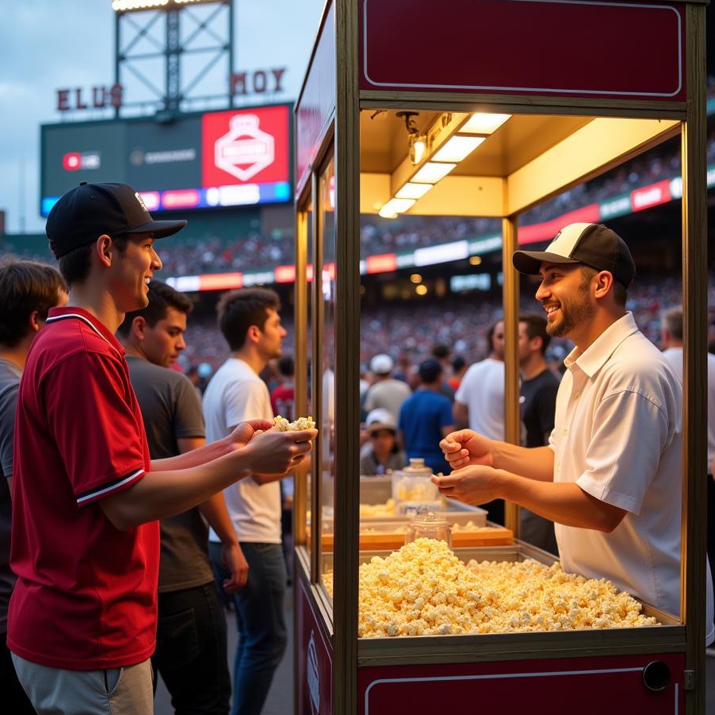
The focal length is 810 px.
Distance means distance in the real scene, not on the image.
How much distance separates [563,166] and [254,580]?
227cm

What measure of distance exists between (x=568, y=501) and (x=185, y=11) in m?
34.4

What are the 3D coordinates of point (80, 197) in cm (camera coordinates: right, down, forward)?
(-65, -37, 189)

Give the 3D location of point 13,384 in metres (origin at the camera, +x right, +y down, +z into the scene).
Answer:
(-1.05, 0.08, 2.45)

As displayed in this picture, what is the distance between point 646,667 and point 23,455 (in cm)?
161

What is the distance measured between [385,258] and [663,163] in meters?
9.36

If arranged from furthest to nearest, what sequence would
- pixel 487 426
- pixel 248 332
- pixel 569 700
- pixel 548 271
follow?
pixel 487 426 > pixel 248 332 > pixel 548 271 > pixel 569 700

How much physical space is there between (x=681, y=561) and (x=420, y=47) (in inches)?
59.3

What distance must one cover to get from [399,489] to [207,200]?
28785mm

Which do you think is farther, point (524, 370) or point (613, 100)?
point (524, 370)

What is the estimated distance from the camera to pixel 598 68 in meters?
2.13

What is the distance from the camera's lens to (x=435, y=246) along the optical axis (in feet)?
80.5

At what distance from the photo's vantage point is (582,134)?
2.82 metres

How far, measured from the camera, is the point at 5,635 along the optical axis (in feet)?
7.91

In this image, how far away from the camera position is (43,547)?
174 cm

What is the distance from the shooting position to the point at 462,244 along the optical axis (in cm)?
2314

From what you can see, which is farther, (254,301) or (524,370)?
(524,370)

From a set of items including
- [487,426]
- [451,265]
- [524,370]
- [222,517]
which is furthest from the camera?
[451,265]

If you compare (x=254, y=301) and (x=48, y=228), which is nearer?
(x=48, y=228)

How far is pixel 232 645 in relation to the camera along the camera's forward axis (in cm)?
550

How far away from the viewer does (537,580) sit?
8.18 ft

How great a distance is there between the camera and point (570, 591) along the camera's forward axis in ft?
7.45

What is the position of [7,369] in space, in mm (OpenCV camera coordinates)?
(-1094, 36, 2526)
